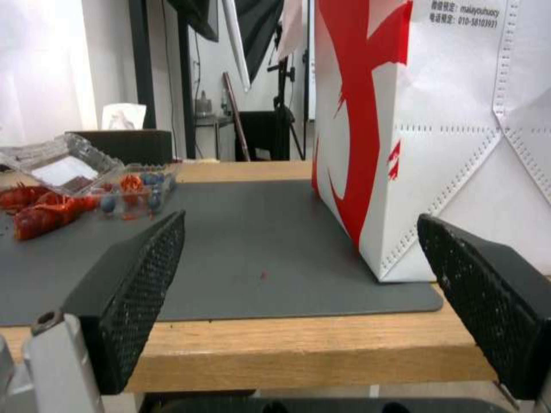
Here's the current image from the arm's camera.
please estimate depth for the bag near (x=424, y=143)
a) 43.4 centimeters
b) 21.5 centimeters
b
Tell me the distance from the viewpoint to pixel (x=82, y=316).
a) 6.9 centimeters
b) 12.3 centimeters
a
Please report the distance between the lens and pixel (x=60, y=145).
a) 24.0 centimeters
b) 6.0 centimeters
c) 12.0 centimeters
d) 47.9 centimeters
d
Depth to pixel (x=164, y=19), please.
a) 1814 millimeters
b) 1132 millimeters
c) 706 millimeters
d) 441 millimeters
b
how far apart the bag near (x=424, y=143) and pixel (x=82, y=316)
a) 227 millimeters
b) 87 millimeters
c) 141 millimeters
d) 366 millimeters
a
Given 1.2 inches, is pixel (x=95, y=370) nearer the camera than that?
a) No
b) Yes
a
